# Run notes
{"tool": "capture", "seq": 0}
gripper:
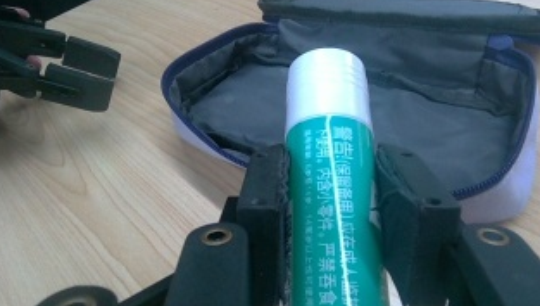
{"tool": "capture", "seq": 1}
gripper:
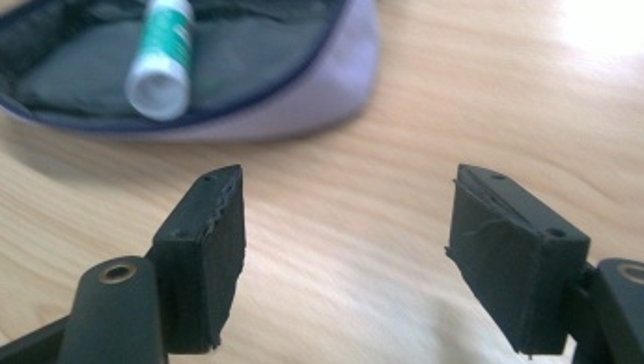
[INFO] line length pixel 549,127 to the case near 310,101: 4 inches
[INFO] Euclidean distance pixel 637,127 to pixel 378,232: 4 inches
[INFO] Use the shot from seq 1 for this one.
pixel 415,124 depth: 7 inches
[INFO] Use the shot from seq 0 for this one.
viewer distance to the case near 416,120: 9 inches
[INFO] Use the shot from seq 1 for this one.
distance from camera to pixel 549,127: 7 inches
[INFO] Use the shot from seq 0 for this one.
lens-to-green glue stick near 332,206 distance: 3 inches
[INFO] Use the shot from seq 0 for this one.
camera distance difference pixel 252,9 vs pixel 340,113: 11 inches
